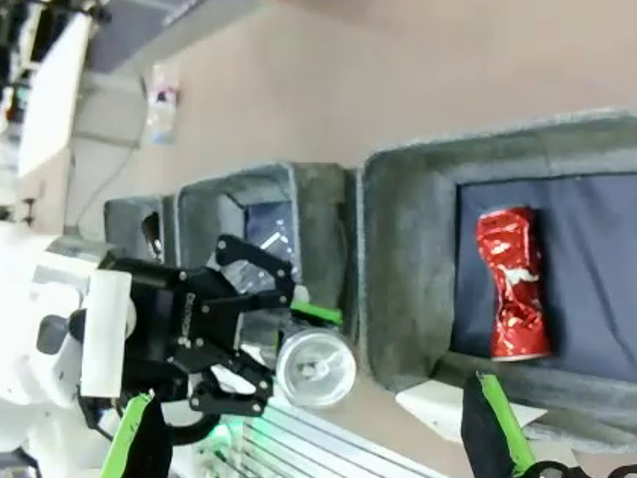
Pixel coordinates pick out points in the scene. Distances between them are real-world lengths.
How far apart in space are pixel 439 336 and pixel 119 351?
326 millimetres

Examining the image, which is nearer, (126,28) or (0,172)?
(126,28)

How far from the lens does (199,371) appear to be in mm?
396

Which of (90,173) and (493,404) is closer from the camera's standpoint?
(493,404)

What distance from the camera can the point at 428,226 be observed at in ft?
1.745

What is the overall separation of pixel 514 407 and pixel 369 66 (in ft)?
1.422

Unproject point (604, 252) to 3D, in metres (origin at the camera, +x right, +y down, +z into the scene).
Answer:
(0.234, 0.009, 0.412)

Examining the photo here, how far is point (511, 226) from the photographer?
0.440 meters

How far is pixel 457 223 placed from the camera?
0.534 metres

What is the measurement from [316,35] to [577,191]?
450mm

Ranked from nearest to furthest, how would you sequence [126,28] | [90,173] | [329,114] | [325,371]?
[325,371]
[329,114]
[90,173]
[126,28]

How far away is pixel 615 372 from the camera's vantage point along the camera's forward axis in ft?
1.283

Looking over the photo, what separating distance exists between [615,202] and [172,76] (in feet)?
3.083

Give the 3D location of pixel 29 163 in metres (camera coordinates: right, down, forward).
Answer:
(-1.388, -0.383, 2.408)

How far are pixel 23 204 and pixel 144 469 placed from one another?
2.699 m

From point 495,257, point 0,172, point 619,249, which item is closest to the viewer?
point 619,249

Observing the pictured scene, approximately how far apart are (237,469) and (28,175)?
6.629ft

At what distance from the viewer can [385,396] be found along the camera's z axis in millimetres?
591

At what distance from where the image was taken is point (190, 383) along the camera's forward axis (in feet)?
1.345

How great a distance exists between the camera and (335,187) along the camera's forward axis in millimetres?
620

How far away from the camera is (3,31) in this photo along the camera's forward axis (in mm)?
4524

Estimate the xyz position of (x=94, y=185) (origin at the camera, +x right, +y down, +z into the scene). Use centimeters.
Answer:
(-85.7, -21.2, 200.6)

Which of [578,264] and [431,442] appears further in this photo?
[431,442]
